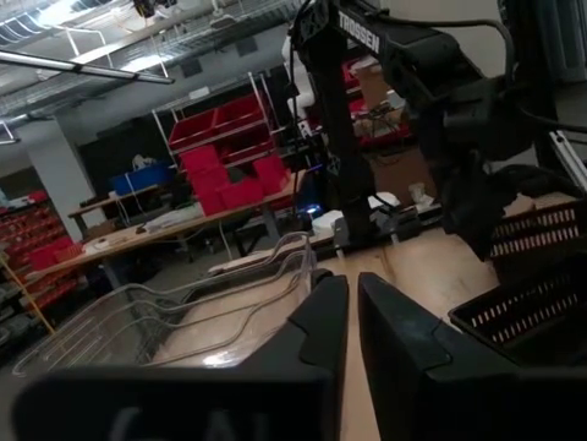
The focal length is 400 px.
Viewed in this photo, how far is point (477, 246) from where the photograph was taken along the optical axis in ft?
1.51

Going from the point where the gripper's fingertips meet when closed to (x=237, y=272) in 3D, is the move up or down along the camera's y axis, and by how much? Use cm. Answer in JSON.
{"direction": "down", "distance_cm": 8.8}

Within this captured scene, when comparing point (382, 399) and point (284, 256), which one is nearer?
point (382, 399)

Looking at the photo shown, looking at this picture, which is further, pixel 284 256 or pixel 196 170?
pixel 196 170

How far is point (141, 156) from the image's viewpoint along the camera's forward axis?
15.091ft

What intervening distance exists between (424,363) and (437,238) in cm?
65.0

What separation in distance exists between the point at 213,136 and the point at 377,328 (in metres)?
3.67

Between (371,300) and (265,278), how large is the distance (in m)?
0.70

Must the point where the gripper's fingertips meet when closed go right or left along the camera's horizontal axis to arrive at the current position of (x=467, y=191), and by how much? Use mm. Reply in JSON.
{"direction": "right", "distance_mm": 177}

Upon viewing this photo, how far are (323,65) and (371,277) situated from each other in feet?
1.92

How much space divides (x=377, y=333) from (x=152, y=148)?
4.84 meters

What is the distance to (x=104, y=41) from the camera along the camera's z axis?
161.08 inches

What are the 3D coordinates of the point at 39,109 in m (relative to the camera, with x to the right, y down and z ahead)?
(-2.913, -1.273, 4.762)

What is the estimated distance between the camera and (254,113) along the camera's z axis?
3566 millimetres

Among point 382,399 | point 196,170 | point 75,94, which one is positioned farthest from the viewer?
point 75,94

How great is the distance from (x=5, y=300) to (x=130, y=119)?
2188 mm

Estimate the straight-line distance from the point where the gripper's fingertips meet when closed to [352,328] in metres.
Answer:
0.38

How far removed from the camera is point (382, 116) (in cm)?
218.5

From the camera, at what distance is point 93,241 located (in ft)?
9.12

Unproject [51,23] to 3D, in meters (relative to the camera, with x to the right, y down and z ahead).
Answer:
(-2.090, -1.704, 3.587)

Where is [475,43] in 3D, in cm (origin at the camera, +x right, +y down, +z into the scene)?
(25.2, -24.5, 53.0)

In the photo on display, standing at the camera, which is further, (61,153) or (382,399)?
(61,153)

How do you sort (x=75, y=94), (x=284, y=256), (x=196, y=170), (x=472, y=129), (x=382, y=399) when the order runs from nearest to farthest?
(x=382, y=399), (x=472, y=129), (x=284, y=256), (x=196, y=170), (x=75, y=94)

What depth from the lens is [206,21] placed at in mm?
4265

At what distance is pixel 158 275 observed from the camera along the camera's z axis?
3739mm

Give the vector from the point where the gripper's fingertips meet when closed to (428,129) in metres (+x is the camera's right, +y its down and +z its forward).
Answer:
(0.130, -0.120, 0.317)

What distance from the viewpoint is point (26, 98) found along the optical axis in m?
4.59
